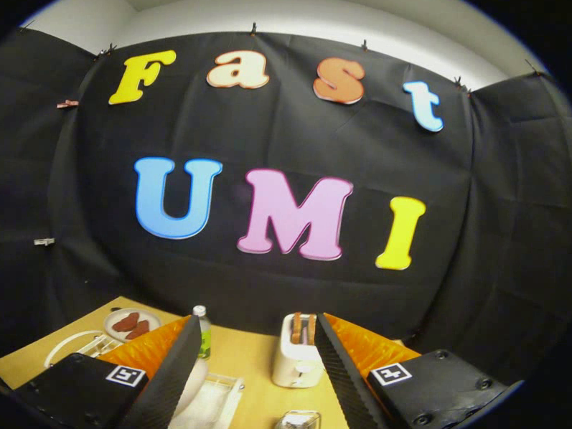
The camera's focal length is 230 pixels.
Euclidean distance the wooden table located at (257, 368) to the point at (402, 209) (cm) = 74.5
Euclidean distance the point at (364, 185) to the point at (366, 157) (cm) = 11.1
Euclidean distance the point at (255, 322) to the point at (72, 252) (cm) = 84.0
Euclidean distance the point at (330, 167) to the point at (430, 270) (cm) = 61.3
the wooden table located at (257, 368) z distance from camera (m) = 0.501
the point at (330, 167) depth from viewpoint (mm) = 741
